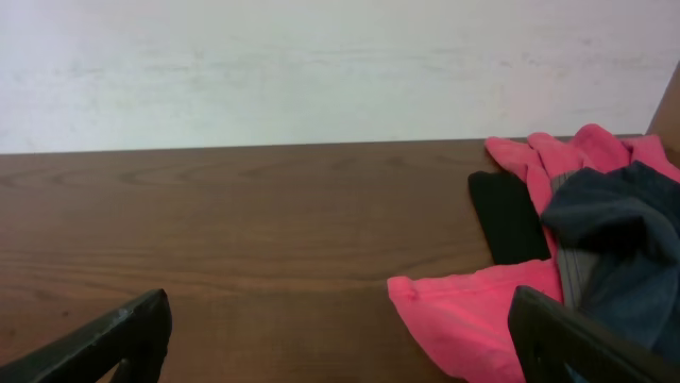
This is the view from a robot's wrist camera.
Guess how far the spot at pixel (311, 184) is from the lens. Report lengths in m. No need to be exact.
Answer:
Around 0.49 metres
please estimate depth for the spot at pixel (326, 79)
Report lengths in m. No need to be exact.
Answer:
Around 0.55 metres
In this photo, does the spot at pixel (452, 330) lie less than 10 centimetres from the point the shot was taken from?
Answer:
No
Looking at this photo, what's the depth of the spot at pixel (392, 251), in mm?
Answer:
Around 363 millimetres
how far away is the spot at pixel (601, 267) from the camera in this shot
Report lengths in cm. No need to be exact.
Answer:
Around 28 centimetres
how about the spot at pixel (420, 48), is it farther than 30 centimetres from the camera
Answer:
Yes
